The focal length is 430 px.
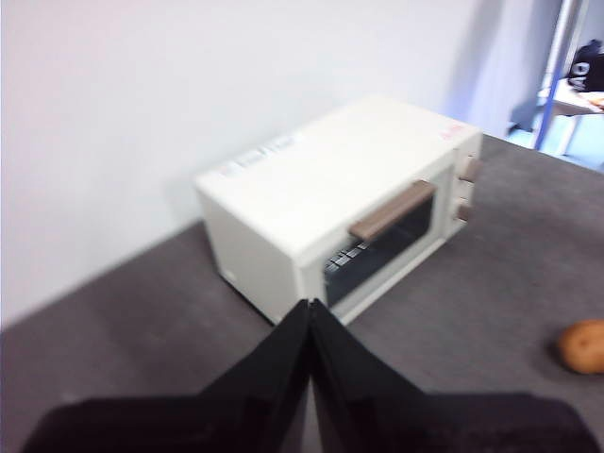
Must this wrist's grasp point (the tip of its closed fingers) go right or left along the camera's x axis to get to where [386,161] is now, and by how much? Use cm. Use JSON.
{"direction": "right", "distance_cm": 10.0}

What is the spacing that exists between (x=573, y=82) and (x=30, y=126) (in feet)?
6.59

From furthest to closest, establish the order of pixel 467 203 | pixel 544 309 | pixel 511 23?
1. pixel 511 23
2. pixel 467 203
3. pixel 544 309

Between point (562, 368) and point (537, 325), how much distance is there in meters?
0.07

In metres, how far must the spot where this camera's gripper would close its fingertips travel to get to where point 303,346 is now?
0.02

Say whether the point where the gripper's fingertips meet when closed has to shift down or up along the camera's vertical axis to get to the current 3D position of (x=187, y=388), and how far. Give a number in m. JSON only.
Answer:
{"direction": "down", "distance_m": 0.181}

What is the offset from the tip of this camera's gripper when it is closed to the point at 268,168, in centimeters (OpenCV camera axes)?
(-5.5, -10.8, 44.6)

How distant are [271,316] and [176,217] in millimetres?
322

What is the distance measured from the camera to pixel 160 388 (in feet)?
1.85

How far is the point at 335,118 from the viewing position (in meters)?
0.66

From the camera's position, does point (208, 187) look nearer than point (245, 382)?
No

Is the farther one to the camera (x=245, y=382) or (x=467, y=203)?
(x=467, y=203)

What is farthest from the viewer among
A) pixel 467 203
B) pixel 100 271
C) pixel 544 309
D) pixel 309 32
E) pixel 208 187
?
pixel 309 32

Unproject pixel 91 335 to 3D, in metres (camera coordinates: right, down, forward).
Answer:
(-0.325, 0.162, 0.641)

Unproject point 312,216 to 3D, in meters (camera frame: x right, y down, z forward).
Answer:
(0.004, -0.012, 0.485)

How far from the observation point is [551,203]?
788mm

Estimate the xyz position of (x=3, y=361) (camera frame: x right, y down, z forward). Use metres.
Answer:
(-0.441, 0.195, 0.617)

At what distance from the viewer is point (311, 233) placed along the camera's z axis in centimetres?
46.4

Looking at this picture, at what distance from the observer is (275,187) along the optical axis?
1.757 ft

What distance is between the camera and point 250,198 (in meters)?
0.52

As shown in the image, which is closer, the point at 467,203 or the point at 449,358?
the point at 449,358

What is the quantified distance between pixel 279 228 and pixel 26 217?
40.6 centimetres

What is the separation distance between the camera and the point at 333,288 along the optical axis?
532mm

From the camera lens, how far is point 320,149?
1.956 ft

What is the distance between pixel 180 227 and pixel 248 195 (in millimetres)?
342

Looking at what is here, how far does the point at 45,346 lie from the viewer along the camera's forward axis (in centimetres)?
63.2

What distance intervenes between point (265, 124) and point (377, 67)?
333 mm
